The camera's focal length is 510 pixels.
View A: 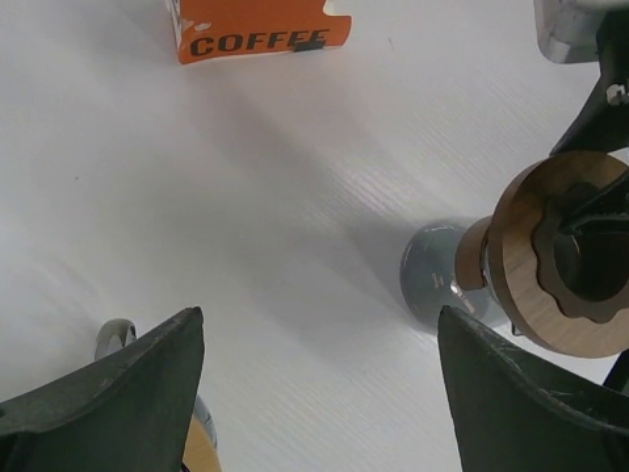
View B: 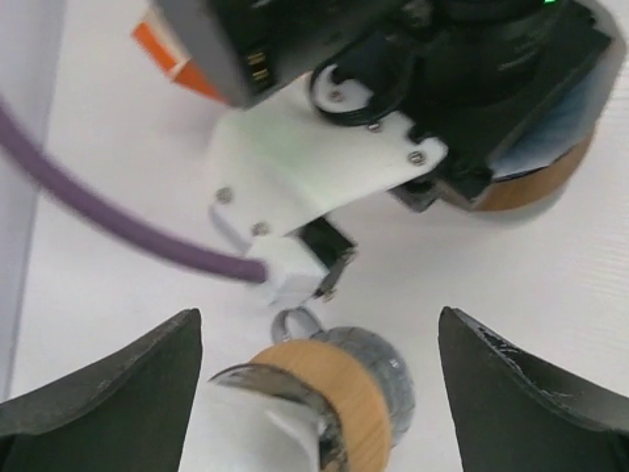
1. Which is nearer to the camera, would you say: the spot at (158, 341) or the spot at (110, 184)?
Going with the spot at (158, 341).
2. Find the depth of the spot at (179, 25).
I'd say 11.2 centimetres.
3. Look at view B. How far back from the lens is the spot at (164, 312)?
It's about 53.4 centimetres away.
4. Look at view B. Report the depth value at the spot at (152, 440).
Its depth is about 10.6 centimetres.
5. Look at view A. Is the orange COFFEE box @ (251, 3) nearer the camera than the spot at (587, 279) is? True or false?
False.
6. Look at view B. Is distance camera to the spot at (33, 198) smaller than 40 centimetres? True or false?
False.
